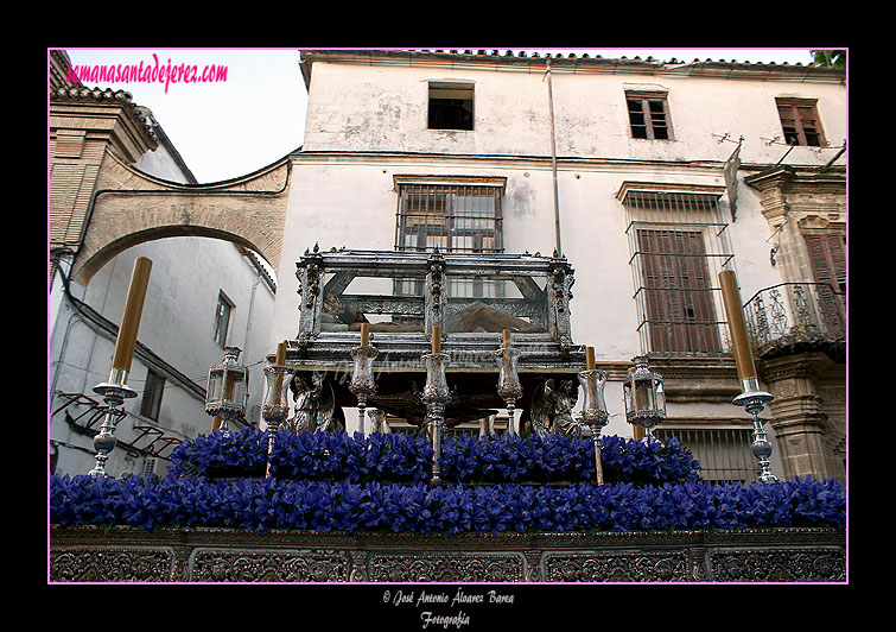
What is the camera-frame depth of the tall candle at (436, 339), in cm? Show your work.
Opposite edges: (436, 325), (436, 353)
Actual size across the line of sight: about 19.9 cm
Apparent size = 353 - 325 = 28 px
Focal length: about 590 px
Distance = focal length * actual size / apparent size = 590 * 19.9 / 28 = 419.3 cm
